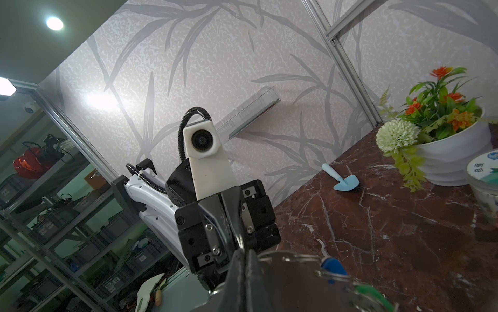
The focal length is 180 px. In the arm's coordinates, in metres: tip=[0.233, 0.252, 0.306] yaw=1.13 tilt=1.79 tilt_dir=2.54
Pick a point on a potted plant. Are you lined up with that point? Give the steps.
Potted plant: pixel (433, 137)
Going straight down, the gripper lands: below the image
Error right in the image: about 0.311 m
Error up in the image: about 0.240 m
Image right, in the arm's axes = (cos(yaw), sin(yaw)) = (cos(1.13), sin(1.13)) = (0.427, 0.904)
Image up, in the arm's axes = (-sin(yaw), cos(yaw)) = (-0.904, 0.427)
Move = error right * image right + error up * image up = 0.311 * (0.427, 0.904) + 0.240 * (-0.904, 0.427) = (-0.084, 0.384) m
New position = tip + move = (0.233, 0.252) + (-0.084, 0.384) = (0.149, 0.636) m
Distance to move = sqrt((-0.084)^2 + 0.384^2) = 0.393 m
Lined up (within 0.02 m)? 0.393 >= 0.02, so no
